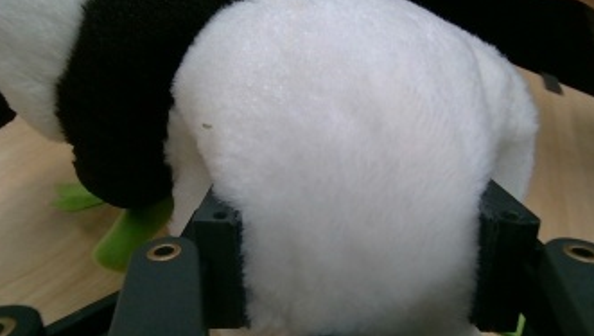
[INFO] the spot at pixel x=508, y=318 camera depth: 8 cm
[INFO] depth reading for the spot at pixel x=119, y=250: 17 cm
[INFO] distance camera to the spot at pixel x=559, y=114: 42 cm
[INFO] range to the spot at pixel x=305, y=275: 8 cm
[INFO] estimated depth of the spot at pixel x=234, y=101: 8 cm
